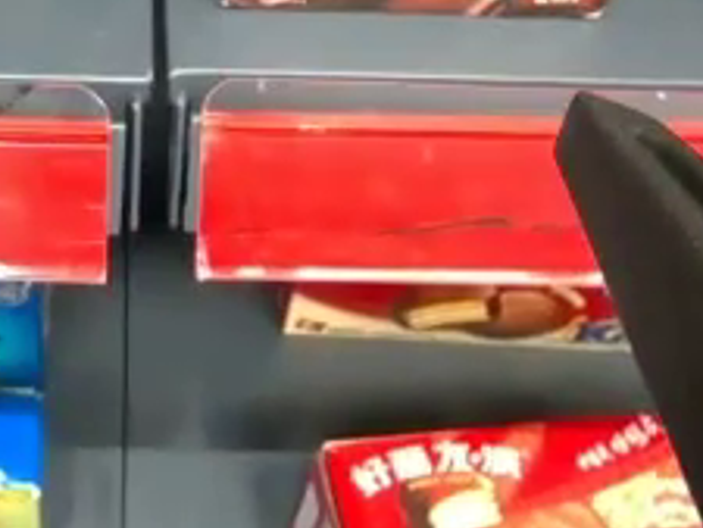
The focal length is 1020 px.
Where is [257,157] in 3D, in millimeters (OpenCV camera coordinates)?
(-21, -24, 234)

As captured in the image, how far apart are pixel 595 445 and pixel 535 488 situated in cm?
4.0

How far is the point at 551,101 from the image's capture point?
246 mm

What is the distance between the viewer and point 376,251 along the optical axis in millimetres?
251

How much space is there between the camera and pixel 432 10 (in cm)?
25.3

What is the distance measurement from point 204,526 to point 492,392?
19.7 centimetres

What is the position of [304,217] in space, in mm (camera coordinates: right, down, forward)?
(-11, -11, 244)

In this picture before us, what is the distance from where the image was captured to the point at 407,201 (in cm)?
24.7

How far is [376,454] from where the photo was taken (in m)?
0.526

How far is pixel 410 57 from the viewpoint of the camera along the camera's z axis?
246 mm

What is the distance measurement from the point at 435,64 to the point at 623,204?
13.3 cm

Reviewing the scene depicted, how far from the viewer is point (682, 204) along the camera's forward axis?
0.113 m

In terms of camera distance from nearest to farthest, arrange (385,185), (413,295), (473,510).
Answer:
(385,185) → (473,510) → (413,295)

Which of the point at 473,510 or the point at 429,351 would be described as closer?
the point at 473,510

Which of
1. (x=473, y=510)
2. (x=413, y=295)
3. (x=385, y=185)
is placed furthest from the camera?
(x=413, y=295)

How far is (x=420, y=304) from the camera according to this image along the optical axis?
658 millimetres

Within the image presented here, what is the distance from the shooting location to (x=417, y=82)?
238mm

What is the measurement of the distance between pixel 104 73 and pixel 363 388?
45.2cm

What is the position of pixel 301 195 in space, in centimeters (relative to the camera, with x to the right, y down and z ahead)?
(-1.2, -1.6, 24.1)

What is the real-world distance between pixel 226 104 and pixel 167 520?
417 mm

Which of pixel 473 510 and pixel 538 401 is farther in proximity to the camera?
pixel 538 401

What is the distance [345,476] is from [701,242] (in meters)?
0.425

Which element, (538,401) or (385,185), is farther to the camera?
(538,401)
